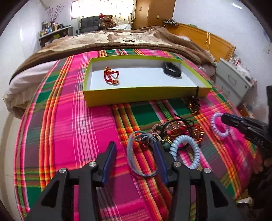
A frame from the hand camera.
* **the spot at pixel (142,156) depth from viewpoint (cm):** 12
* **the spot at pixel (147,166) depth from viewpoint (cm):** 12
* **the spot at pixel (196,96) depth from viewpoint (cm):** 18
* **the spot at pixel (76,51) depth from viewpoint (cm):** 40
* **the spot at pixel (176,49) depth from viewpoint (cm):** 56
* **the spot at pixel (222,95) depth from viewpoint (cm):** 26
